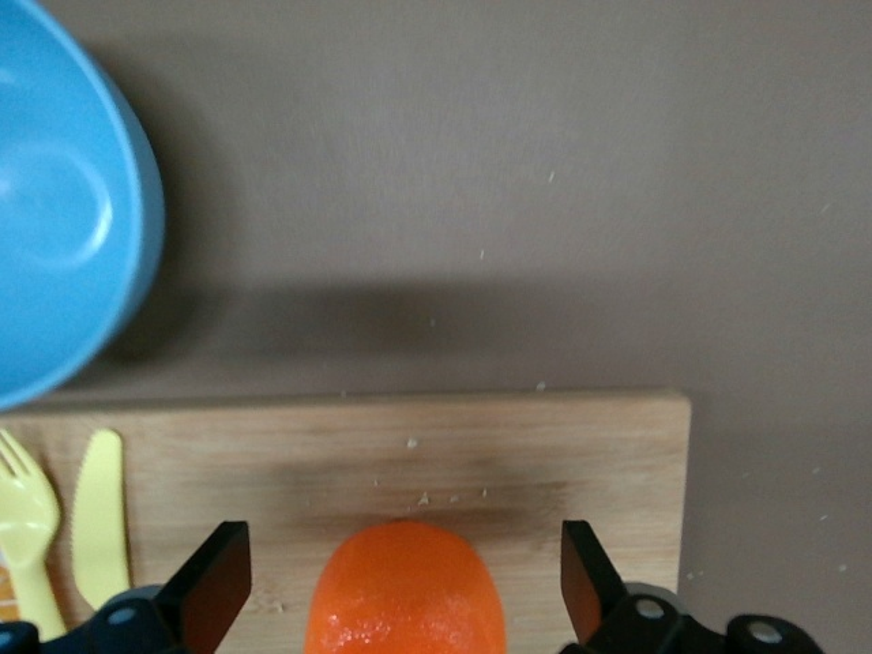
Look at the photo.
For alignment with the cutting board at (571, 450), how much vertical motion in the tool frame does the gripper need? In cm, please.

0.8 up

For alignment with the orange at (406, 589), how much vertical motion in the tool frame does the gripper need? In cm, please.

2.9 down

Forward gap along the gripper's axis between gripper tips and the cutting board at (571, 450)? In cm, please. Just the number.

5.8

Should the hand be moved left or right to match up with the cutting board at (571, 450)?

right

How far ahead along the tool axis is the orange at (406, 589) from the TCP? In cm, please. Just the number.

1.7

